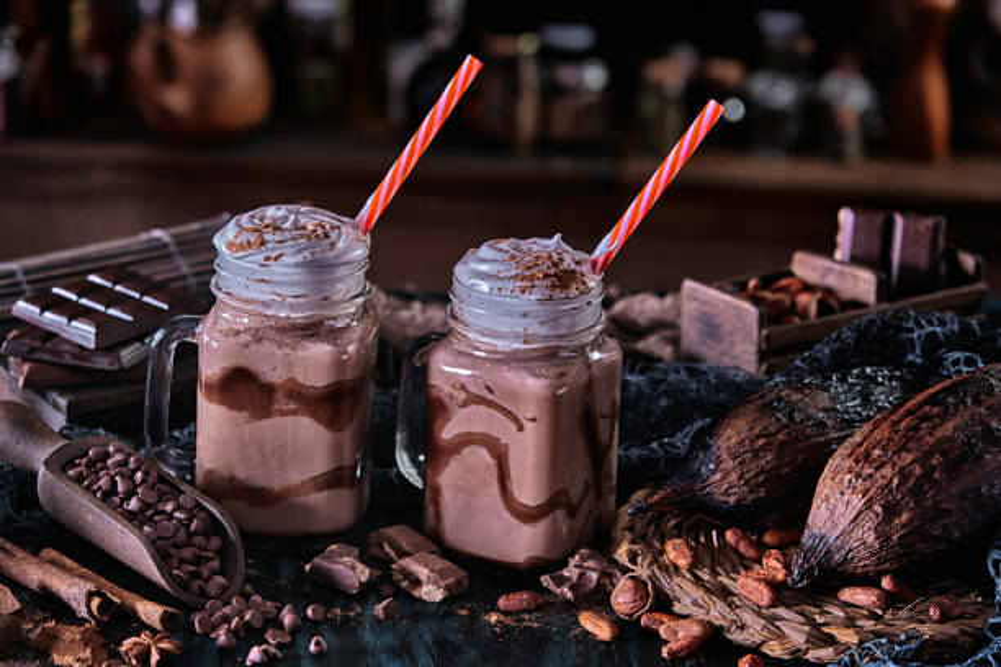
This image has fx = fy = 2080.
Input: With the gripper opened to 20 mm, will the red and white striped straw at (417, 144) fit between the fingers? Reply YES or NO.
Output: YES
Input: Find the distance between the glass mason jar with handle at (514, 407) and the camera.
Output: 918 mm
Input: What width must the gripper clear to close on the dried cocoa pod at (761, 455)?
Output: 61 mm
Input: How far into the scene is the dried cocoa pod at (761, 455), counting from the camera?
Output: 942 mm
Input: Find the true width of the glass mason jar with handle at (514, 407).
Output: 95 mm
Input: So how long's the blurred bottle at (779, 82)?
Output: 130 mm
